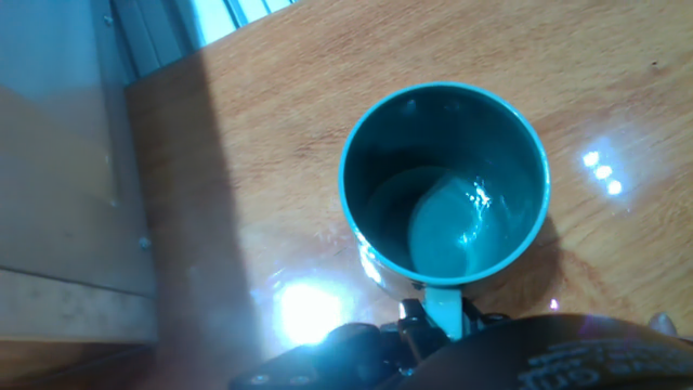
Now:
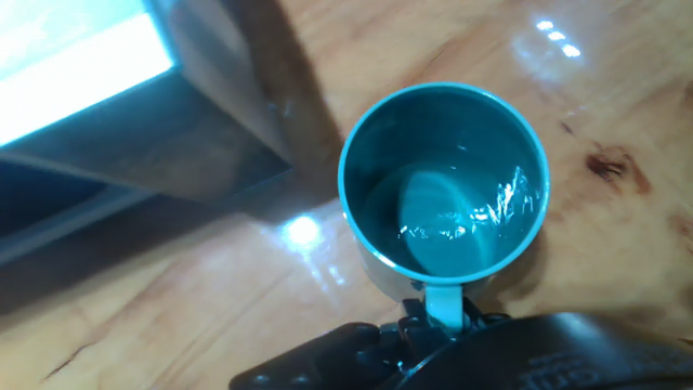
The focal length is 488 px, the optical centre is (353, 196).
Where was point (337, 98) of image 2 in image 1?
[253, 237]
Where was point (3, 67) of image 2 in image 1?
out of view
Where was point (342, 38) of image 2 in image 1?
[276, 155]
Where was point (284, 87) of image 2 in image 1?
[183, 212]
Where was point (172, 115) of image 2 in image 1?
out of view
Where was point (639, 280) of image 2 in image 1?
out of view
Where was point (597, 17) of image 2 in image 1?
[652, 167]
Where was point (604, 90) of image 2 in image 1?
[662, 281]
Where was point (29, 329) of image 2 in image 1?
out of view
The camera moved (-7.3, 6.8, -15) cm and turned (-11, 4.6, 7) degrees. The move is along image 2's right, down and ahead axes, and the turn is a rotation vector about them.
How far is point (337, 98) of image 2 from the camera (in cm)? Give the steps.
Match in image 1: (253, 237)
Lens distortion: small
With the camera's turn undone = (253, 237) rotated by (11, -4.6, -7) degrees = (212, 158)
Shift in x = 212 - 337 = -125 px
Pixels from centre = 212 - 353 = -141 px
Depth = (focal length × move right - pixels from centre × move ahead) / shift = (488 × (-7.3) - (-141) × (-15)) / (-125) = (-3562.4 - 2115) / (-125) = -5677.4 / (-125) = 45.4 cm
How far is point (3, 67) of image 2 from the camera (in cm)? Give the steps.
Match in image 1: out of view, so can't triangulate
Depth by eye ≈ 18.8 cm
